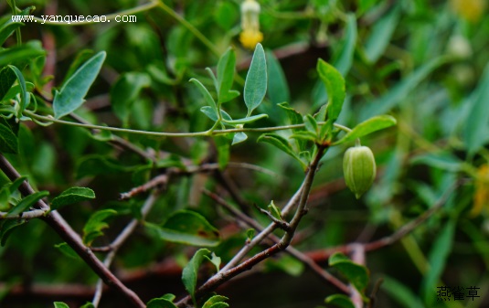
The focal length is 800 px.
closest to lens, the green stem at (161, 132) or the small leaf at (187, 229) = green stem
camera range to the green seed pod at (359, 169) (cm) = 26.7
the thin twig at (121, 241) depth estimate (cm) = 30.5
